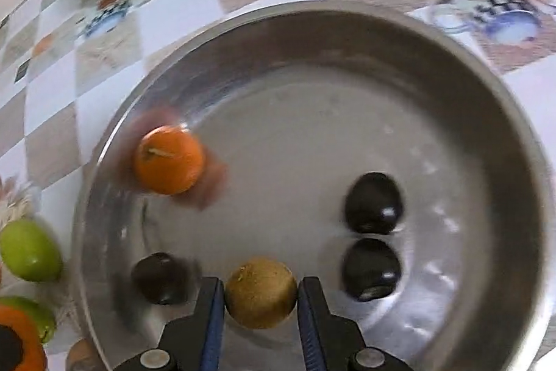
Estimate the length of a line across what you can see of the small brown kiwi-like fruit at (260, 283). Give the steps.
Actual size ≈ 2.4 cm
Opposite edges: (260, 257), (260, 328)
Size in the image = 328 - 257 = 71 px
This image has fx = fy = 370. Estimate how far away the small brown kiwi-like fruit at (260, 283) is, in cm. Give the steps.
Depth = focal length × actual size / size in the image = 370 × 2.4 / 71 = 12.5 cm
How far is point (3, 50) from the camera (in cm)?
36.3
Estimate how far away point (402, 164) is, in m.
0.17
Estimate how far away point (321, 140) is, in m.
0.19
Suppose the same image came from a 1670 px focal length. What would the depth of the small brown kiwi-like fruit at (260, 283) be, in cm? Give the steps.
Depth = focal length × actual size / size in the image = 1670 × 2.4 / 71 = 56.5 cm
